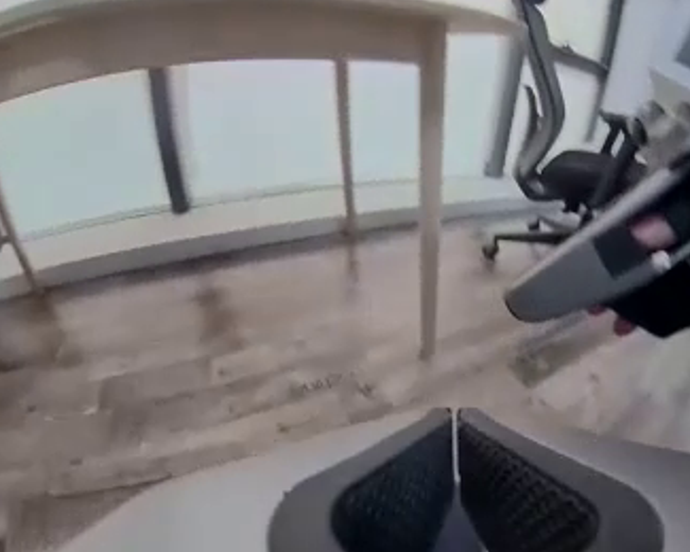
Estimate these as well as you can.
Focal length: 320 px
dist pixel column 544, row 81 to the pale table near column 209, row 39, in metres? 0.857m
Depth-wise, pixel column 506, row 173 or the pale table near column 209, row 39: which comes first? the pale table near column 209, row 39
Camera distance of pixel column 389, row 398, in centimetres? 72.3cm
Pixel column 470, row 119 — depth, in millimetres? 1588mm
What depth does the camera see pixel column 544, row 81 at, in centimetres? 70.0cm
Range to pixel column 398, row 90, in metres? 1.399m
